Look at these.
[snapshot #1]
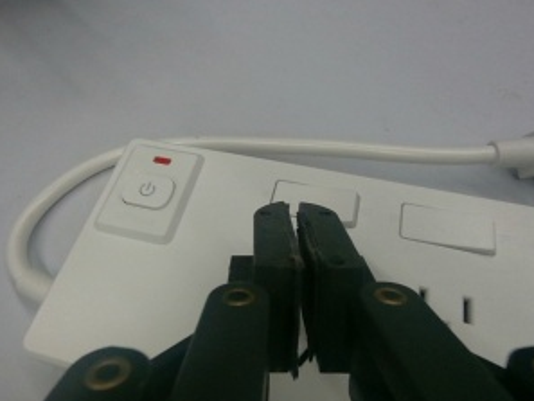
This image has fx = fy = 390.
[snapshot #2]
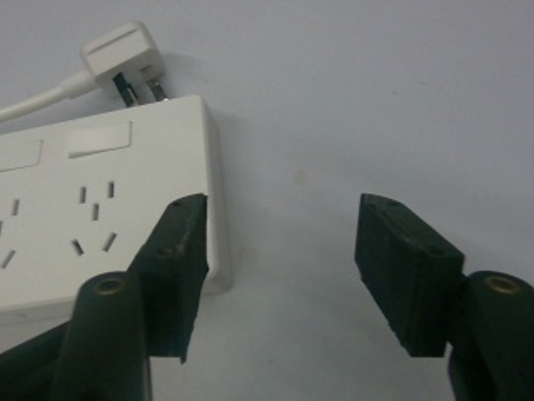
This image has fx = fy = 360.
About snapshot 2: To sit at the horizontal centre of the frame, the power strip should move right.
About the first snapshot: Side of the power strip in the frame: right.
